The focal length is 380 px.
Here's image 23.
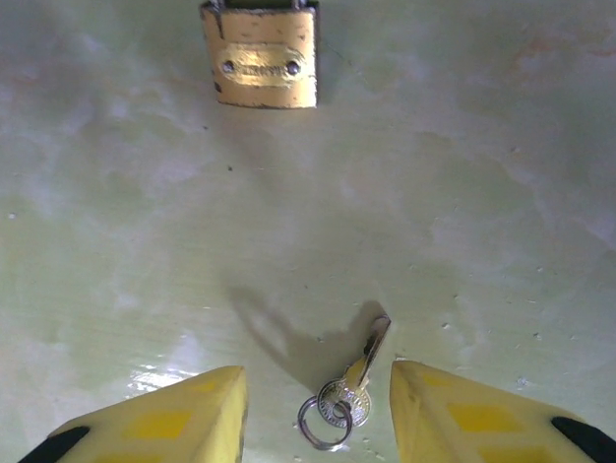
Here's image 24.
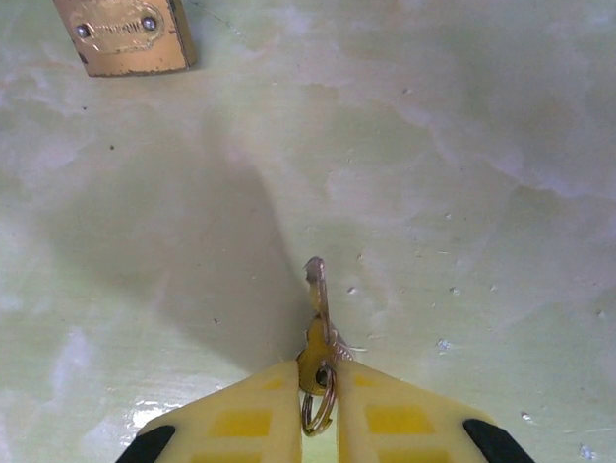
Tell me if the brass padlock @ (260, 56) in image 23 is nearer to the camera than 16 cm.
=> Yes
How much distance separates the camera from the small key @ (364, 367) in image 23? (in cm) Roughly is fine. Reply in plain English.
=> About 11 cm.
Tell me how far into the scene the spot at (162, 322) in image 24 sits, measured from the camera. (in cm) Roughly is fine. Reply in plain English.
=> Its depth is about 10 cm.
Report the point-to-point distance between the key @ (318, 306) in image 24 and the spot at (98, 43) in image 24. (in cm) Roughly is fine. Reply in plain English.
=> Around 9 cm, point to point.
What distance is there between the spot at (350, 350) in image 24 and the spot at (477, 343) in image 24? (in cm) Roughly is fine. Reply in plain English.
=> Straight line: 3 cm.
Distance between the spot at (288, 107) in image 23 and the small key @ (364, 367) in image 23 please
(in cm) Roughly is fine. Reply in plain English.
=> 8 cm or so.
